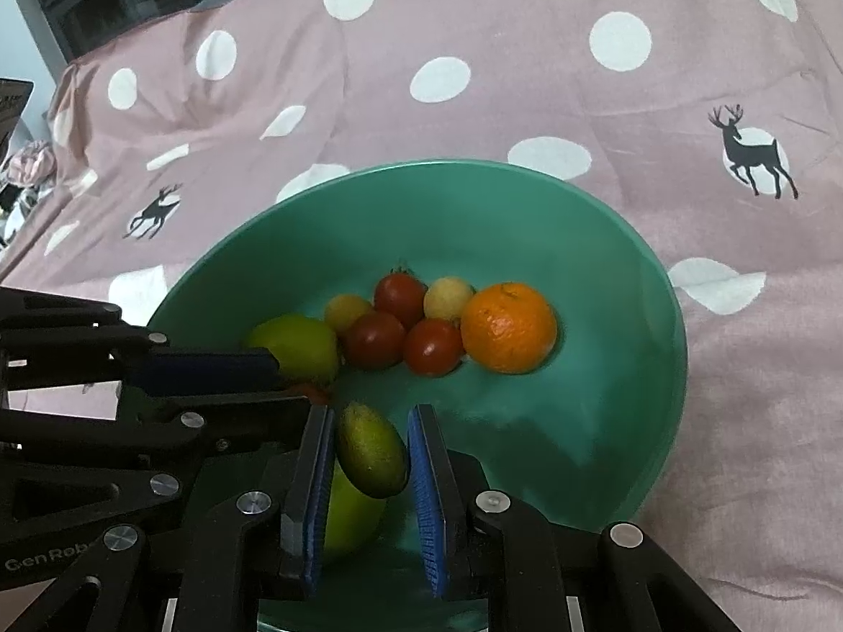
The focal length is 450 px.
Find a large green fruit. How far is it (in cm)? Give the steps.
Location: (298, 345)
Opposite edges: (268, 320), (337, 374)
Apparent span = sqrt((337 - 268)^2 + (374 - 320)^2) = 88 px
True span: about 4.4 cm
Distance = focal length * true span / apparent span = 450 * 4.4 / 88 = 22.5 cm
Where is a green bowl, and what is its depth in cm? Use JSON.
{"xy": [589, 424], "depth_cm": 16.2}
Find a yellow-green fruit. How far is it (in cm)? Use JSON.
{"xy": [348, 514], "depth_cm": 14.8}
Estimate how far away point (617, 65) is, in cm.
34.5
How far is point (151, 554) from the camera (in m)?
0.066
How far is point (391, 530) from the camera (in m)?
0.164
